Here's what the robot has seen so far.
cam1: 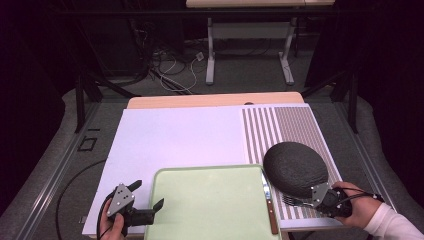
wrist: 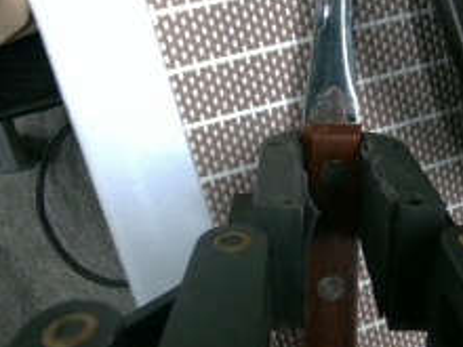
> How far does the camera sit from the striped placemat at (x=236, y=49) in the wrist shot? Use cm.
About 10.1 centimeters.
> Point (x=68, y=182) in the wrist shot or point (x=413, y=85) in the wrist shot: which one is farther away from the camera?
Point (x=68, y=182) in the wrist shot.
